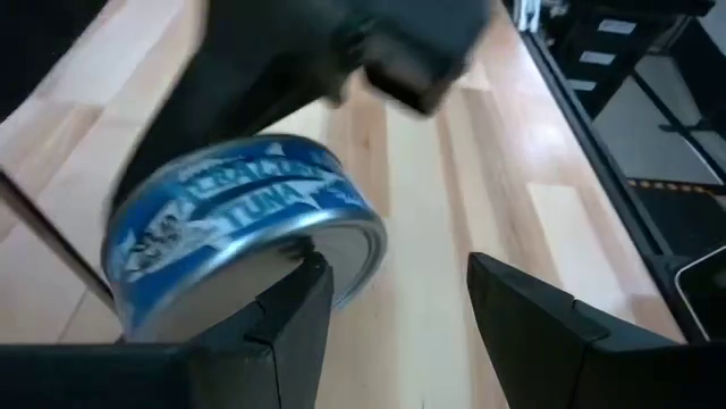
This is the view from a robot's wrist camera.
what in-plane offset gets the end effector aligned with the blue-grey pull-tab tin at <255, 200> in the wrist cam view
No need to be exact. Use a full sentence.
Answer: In the plane normal to the approach direction, the tool must move to align with the blue-grey pull-tab tin by 36 mm to the left and 27 mm up.
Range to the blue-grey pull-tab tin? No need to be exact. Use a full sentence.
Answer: From the look of it, the blue-grey pull-tab tin is 87 mm from the camera.
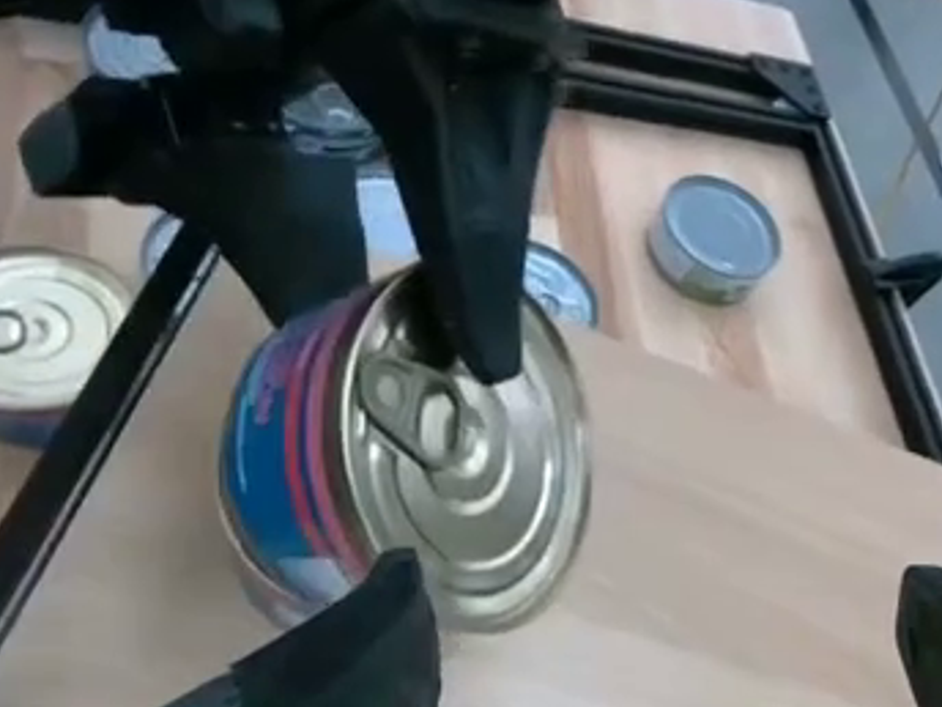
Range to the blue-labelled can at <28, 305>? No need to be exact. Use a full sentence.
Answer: From the look of it, the blue-labelled can at <28, 305> is 390 mm from the camera.
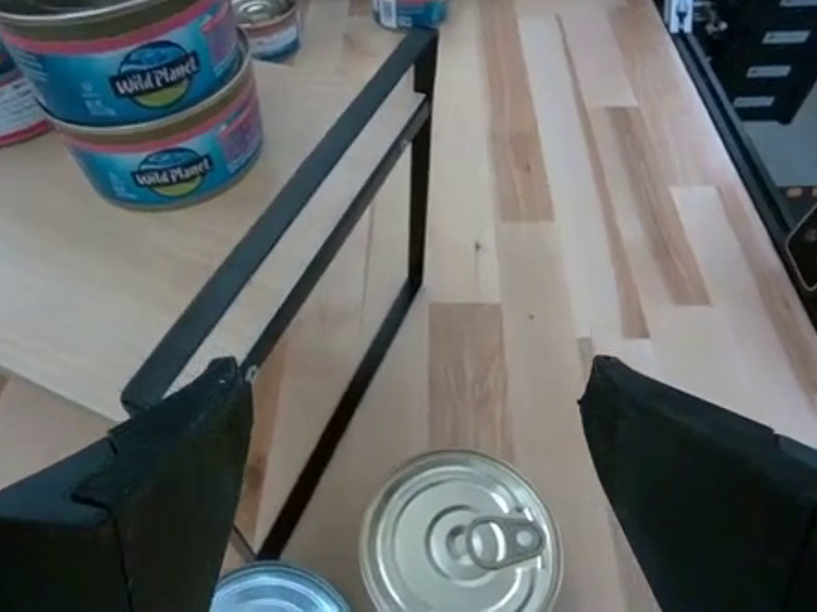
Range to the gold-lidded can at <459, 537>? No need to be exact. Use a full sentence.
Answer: From the look of it, the gold-lidded can at <459, 537> is 259 mm from the camera.
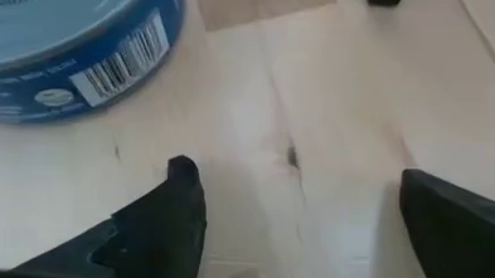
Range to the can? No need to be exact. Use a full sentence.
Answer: From the look of it, the can is 90 mm from the camera.
